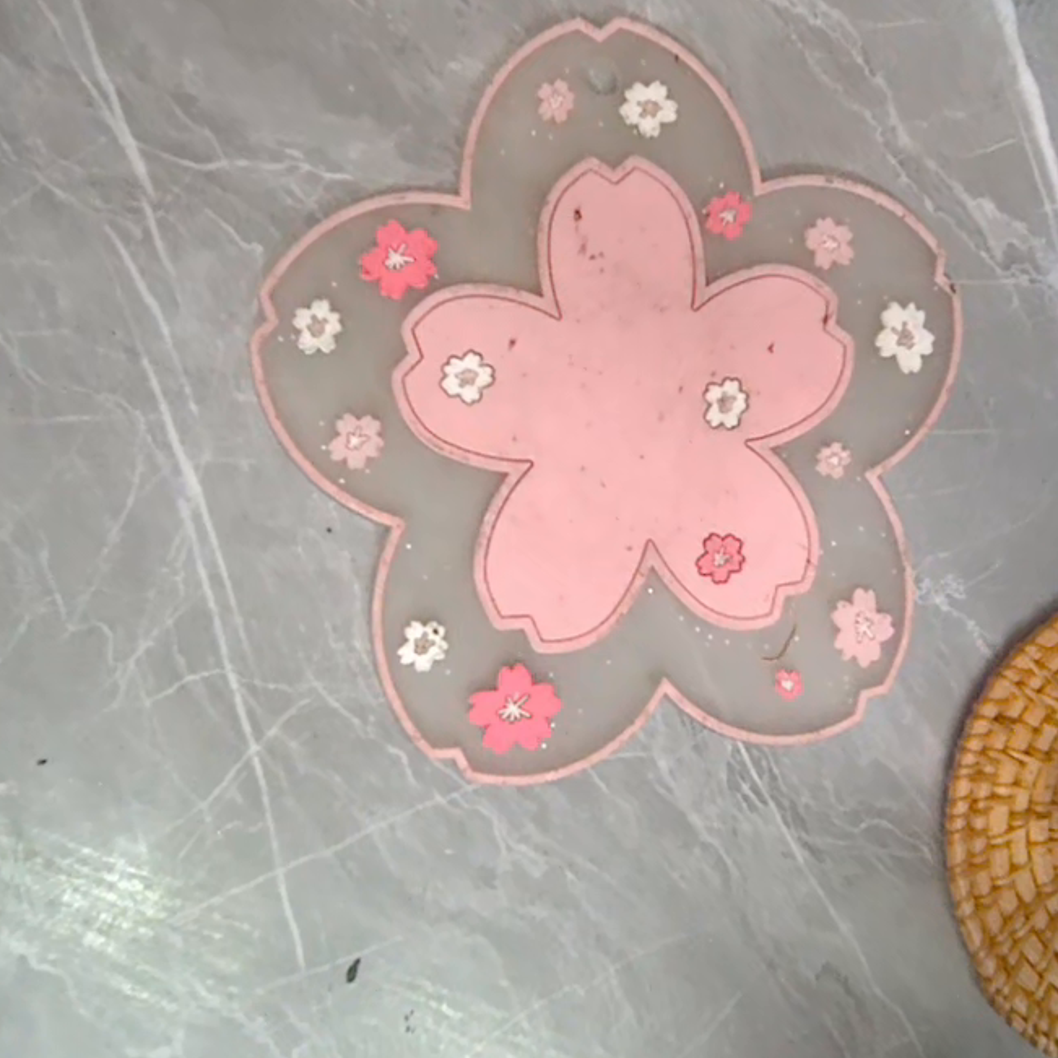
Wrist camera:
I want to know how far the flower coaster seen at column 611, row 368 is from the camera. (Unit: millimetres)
238 mm
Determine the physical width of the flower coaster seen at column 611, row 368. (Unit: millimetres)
139 mm
